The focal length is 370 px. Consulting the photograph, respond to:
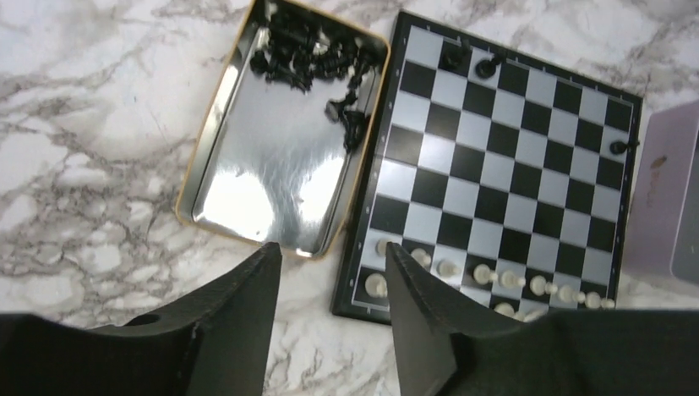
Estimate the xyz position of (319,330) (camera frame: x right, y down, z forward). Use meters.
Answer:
(-0.026, 0.116, 0.317)

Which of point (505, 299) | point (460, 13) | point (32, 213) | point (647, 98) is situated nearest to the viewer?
point (32, 213)

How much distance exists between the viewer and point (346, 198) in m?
0.32

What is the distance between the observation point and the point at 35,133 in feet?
0.94

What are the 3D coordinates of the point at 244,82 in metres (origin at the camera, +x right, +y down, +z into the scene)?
(-0.092, -0.101, 0.322)

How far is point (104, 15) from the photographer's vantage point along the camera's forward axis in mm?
305

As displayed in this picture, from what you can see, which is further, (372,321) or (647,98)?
(647,98)

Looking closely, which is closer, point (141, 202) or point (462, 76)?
point (141, 202)

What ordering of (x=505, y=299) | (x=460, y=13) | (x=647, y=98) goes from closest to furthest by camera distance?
(x=505, y=299) < (x=460, y=13) < (x=647, y=98)

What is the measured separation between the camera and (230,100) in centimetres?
31.7

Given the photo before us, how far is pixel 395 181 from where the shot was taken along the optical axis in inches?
12.83

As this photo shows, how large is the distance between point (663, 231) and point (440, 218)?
0.743 ft

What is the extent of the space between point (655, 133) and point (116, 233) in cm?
54.2

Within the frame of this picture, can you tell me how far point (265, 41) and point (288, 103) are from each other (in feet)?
0.19

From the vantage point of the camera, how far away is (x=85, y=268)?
286mm

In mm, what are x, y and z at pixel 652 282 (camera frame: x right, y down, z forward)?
(319, 89, 380)

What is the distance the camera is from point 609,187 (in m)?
0.37

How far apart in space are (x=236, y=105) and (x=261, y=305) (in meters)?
0.25

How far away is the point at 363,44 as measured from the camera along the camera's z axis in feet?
1.04

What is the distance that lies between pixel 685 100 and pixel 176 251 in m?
0.57

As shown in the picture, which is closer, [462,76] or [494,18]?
[462,76]

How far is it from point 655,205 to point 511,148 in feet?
0.55

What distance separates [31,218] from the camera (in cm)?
28.2
